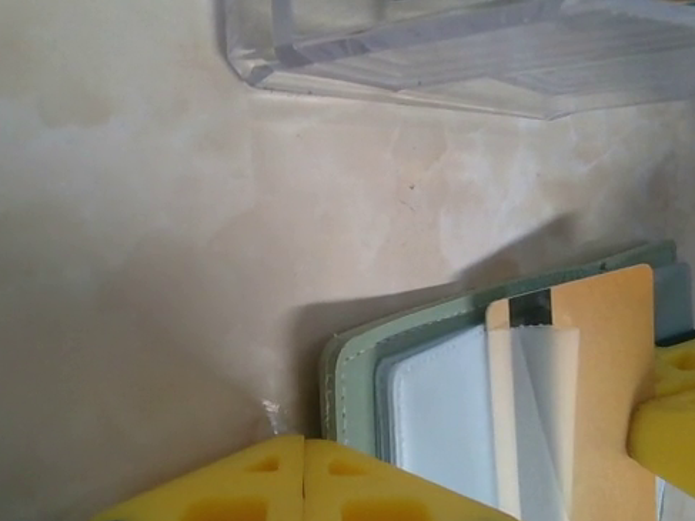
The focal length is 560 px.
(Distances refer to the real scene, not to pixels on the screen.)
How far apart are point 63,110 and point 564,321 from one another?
112 millimetres

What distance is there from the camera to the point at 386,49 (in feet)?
0.249

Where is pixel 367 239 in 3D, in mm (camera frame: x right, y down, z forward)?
(4, -4, 106)

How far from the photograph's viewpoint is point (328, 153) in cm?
9.8

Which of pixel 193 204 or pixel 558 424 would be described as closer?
pixel 193 204

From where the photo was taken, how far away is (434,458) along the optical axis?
110mm

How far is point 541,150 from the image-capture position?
14.6 centimetres

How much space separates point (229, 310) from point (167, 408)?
1.7 centimetres

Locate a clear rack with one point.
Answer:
[424, 43]

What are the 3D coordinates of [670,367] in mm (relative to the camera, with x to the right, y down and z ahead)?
(89, 30, 162)

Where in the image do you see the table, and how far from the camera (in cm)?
(39, 199), 6.7 cm

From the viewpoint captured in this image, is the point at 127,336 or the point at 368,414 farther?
the point at 368,414

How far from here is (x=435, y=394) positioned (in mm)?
110

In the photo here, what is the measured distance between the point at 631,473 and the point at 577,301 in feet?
0.166

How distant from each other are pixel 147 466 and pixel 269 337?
2.7 cm

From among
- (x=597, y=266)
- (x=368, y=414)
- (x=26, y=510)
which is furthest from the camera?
(x=597, y=266)

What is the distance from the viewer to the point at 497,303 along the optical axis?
4.82 inches

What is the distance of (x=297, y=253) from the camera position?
9.5 cm

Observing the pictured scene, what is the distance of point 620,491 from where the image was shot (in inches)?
5.73
